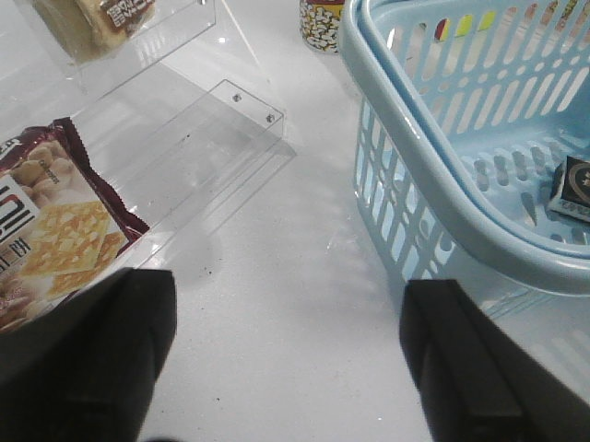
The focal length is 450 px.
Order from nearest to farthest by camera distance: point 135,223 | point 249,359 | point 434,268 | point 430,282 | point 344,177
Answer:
point 430,282 < point 434,268 < point 249,359 < point 135,223 < point 344,177

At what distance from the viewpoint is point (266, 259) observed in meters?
0.39

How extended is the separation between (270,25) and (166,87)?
162mm

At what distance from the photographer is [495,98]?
16.22 inches

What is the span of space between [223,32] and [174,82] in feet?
0.34

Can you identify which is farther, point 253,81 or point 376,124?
point 253,81

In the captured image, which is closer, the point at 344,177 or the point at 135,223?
the point at 135,223

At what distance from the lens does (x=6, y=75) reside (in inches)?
18.56

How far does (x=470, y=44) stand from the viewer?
348 mm

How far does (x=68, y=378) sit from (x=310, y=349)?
286mm

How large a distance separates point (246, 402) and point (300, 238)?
0.14 meters

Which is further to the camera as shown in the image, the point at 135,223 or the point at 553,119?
the point at 553,119

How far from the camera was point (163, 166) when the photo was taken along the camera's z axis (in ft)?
1.43

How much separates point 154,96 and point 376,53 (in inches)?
12.16

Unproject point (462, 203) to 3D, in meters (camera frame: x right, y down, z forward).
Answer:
(0.073, 0.001, 0.199)

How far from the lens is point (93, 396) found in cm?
7.2

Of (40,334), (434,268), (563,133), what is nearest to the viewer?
(40,334)

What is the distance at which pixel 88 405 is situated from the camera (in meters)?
0.07

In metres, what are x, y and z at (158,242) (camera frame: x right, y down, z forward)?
(-0.118, 0.036, 0.389)

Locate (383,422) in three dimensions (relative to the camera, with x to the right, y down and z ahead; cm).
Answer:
(6.2, 15.5, 31.9)

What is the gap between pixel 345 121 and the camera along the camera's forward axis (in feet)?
1.58

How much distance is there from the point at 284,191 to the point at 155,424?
216 millimetres

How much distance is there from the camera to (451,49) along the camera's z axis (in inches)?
14.28
